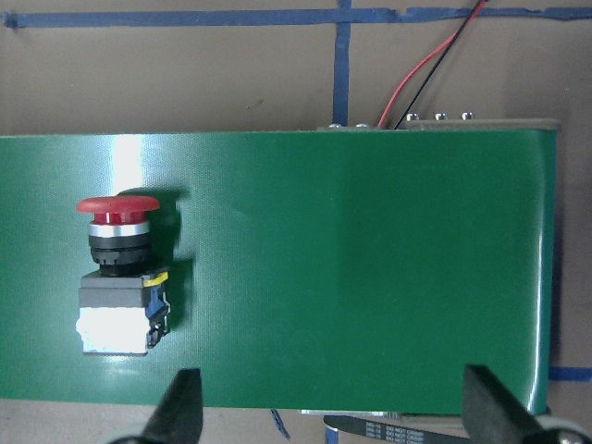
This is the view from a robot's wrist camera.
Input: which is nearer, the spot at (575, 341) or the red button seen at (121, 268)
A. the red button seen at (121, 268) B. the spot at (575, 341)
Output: A
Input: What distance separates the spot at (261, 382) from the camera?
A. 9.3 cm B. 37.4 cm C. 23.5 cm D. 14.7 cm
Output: C
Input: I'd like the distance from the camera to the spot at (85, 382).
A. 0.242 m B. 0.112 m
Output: A
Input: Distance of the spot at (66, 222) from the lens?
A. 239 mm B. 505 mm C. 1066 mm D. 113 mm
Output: A
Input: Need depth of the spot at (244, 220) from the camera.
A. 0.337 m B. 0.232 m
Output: B
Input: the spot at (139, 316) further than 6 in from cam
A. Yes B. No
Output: A
